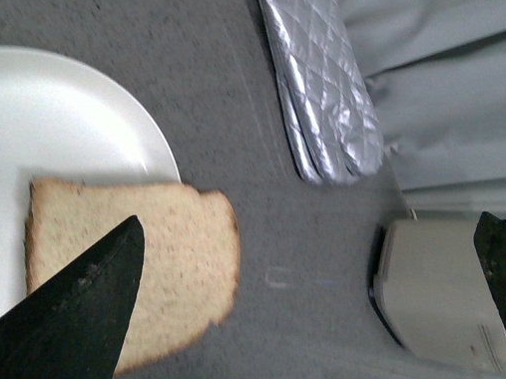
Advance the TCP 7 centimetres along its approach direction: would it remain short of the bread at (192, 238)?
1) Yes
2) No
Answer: 1)
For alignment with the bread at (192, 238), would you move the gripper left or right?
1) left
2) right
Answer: 1)
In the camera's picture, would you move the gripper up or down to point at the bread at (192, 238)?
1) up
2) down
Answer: 2)
